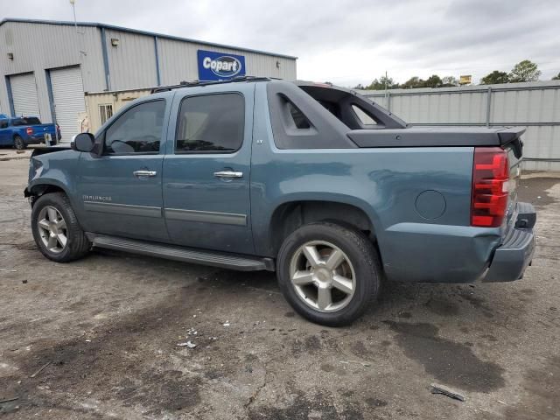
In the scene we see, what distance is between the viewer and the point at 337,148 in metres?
3.18

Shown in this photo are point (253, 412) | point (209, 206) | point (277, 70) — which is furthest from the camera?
point (277, 70)

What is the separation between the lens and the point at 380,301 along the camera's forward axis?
12.7 ft

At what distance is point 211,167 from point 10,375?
1.97 meters

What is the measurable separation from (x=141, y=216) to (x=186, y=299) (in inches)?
35.7

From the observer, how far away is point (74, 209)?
189 inches

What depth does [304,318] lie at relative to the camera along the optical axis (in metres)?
3.47

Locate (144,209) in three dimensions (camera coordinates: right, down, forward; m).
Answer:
(-1.25, 0.00, 4.18)

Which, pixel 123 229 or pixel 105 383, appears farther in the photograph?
pixel 123 229

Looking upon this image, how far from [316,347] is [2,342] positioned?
7.37 feet

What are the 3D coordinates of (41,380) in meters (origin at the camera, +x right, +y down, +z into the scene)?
(-1.46, 1.04, 2.77)

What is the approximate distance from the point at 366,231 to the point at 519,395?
1.44m

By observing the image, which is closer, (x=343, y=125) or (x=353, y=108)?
(x=343, y=125)

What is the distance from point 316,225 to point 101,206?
238 centimetres

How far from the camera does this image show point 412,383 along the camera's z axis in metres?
2.68

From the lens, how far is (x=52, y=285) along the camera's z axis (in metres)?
4.38

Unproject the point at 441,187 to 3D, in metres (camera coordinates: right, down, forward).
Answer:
(1.00, -0.14, 2.80)

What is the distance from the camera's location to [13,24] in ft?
81.1

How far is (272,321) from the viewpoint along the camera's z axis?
139 inches

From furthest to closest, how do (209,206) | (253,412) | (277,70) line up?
(277,70), (209,206), (253,412)

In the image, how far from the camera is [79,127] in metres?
20.8

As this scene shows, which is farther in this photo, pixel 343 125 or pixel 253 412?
pixel 343 125

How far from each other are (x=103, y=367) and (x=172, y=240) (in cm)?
145
